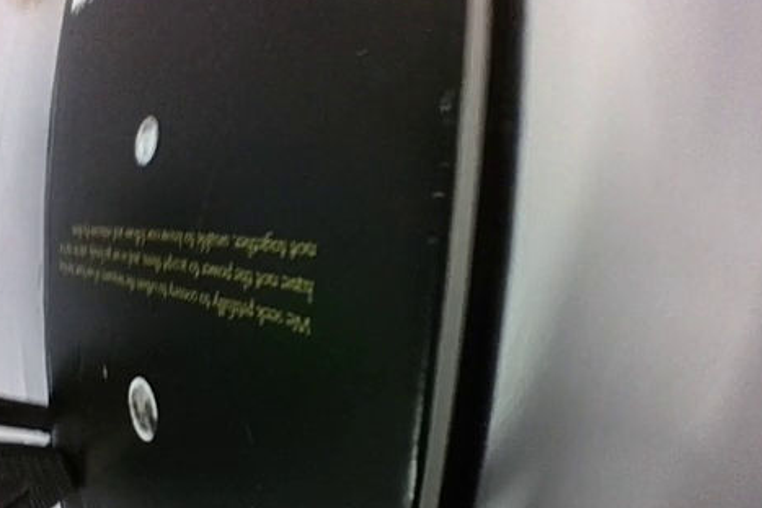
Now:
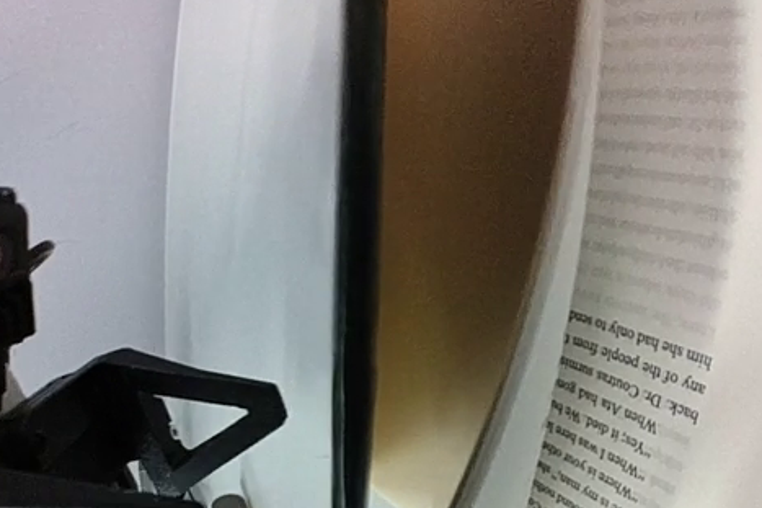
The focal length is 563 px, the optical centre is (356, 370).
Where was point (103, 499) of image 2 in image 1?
moved
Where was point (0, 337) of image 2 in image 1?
moved
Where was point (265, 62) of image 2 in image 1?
[2, 128]
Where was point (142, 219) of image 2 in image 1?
out of view
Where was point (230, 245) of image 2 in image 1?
out of view
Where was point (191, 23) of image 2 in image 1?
out of view
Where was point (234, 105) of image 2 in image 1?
out of view
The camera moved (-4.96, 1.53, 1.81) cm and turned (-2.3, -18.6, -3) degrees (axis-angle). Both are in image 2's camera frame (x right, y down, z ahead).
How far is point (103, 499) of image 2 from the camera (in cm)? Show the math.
Match in image 1: it moved, so can't triangulate
Estimated depth ≈ 13.2 cm
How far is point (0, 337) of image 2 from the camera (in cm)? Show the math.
Match in image 1: it moved, so can't triangulate
Estimated depth ≈ 16.2 cm
